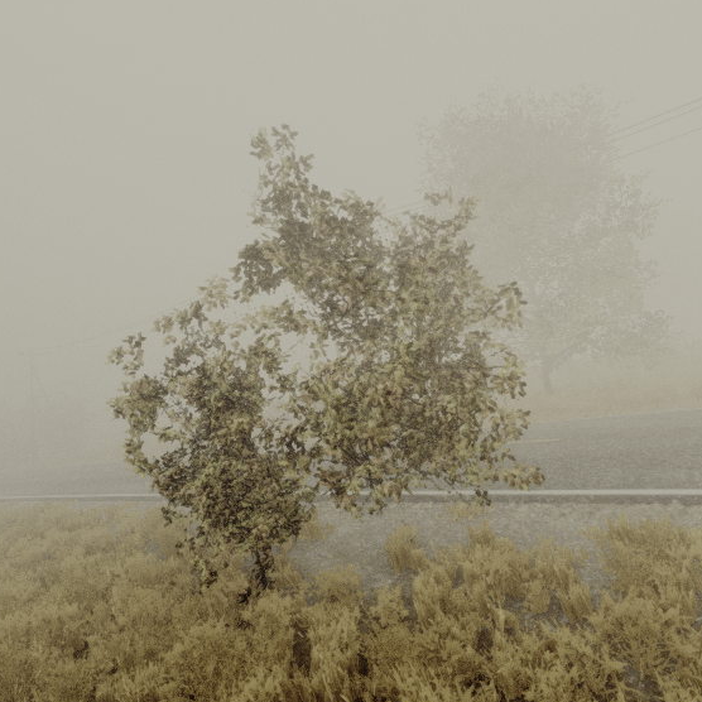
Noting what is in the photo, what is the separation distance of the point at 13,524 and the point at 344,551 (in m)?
11.3

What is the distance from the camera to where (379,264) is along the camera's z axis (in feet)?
16.7

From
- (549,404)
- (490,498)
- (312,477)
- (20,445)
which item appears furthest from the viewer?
(20,445)

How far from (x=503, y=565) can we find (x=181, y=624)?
3691mm

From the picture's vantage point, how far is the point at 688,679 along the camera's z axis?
9.03 feet

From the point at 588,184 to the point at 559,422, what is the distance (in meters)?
9.84

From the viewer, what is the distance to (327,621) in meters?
4.31

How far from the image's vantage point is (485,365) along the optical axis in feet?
22.0

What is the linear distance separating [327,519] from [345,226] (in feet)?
19.4

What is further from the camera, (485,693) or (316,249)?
(316,249)

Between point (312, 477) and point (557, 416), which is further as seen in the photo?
point (557, 416)

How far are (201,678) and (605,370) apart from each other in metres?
29.0

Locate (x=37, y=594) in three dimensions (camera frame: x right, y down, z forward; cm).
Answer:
(-541, 418, 695)

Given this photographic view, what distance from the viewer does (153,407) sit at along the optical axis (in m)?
5.07

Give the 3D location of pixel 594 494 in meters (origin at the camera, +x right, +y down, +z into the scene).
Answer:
(4.01, 2.36, 6.73)

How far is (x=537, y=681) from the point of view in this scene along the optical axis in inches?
127

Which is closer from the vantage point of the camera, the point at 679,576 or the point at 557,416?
the point at 679,576

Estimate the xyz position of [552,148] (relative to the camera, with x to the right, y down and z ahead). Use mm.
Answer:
(9006, -9094, 18091)

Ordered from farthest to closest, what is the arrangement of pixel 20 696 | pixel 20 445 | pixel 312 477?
pixel 20 445
pixel 312 477
pixel 20 696

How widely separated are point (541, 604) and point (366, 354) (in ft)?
11.2

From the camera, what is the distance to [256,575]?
5.00m

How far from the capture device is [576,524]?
6073mm
